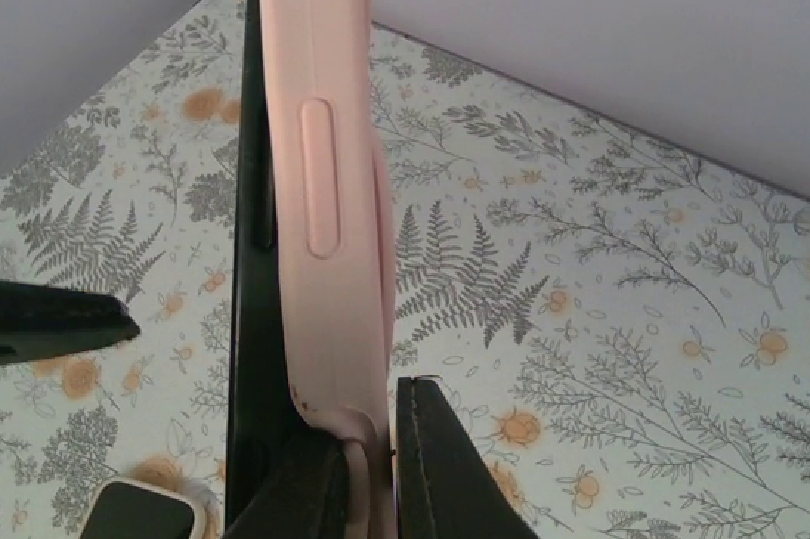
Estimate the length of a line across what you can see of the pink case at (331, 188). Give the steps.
Real size ≈ 1.3 cm
Opposite edges: (276, 192), (388, 184)
Size in the image = √((388 − 276)² + (192 − 184)²) = 112 px
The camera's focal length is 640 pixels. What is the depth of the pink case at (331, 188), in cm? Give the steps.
Depth = focal length × real size / size in the image = 640 × 1.3 / 112 = 7.4 cm
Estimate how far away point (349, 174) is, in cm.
7.2
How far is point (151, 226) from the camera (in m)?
0.511
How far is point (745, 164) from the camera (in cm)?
41.0
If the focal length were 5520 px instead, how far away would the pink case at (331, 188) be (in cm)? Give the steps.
Depth = focal length × real size / size in the image = 5520 × 1.3 / 112 = 64.1 cm
